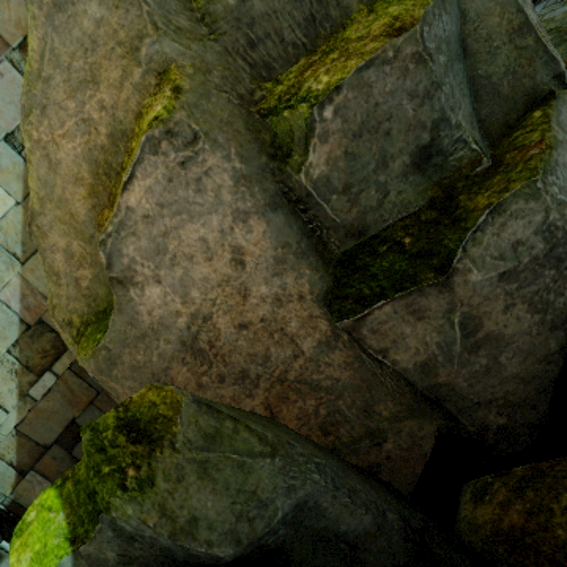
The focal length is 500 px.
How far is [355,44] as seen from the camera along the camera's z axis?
14.6ft

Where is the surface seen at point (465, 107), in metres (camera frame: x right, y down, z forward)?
(1.48, -1.43, 4.68)

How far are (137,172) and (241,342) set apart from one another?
5.79 feet

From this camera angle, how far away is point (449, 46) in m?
4.54

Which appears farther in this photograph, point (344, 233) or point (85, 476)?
point (344, 233)

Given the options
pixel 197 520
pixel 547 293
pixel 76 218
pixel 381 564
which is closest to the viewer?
pixel 197 520

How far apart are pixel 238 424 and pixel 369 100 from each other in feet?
8.95

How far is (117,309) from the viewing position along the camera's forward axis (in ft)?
15.0

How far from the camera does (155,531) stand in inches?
125

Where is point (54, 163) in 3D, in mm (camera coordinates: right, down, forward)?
(-2243, -1160, 4801)

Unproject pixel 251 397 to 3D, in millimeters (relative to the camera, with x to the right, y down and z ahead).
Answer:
(-333, 1139, 4876)

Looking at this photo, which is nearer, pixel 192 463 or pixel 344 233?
pixel 192 463

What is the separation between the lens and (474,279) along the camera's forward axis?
4.14 metres

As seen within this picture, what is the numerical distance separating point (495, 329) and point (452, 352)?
0.37 metres

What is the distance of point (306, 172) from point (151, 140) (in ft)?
4.24

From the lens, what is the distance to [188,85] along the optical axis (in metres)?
4.33

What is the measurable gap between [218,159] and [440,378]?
2.67m

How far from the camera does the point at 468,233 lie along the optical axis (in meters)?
4.10

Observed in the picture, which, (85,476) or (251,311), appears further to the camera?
(251,311)

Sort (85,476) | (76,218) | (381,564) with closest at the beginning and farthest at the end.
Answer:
(85,476) → (381,564) → (76,218)

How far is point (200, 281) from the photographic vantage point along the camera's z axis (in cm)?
450

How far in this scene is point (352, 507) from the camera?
12.4 ft

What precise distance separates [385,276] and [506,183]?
1093mm
